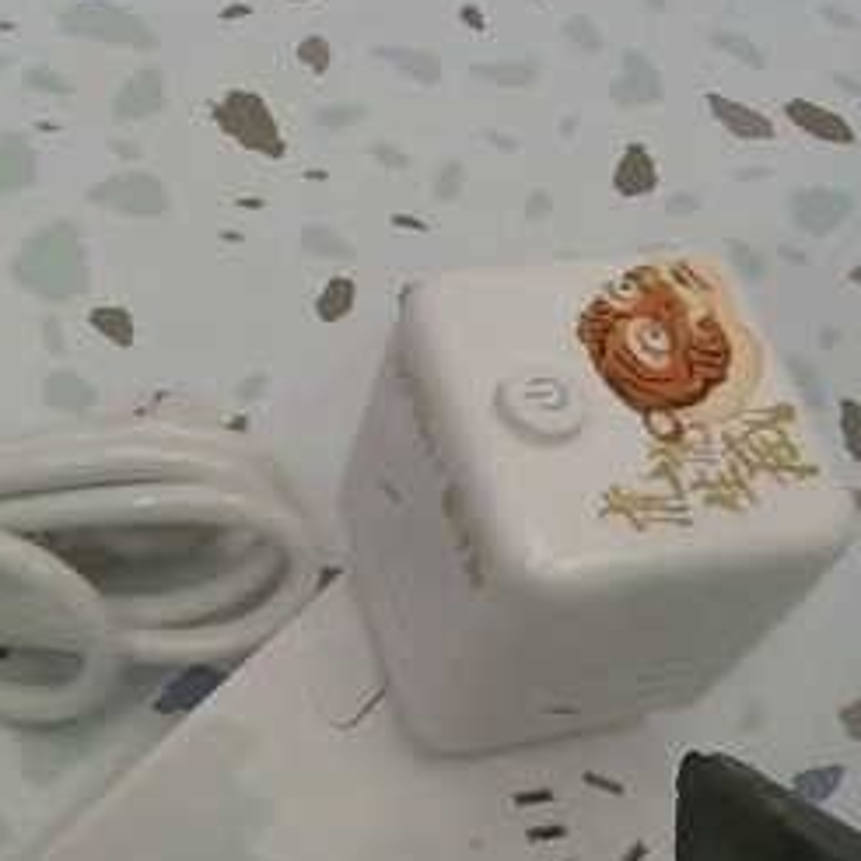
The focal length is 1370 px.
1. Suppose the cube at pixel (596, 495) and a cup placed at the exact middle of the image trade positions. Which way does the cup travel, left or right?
right
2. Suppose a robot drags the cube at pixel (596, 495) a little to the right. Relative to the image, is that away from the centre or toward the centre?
away from the centre
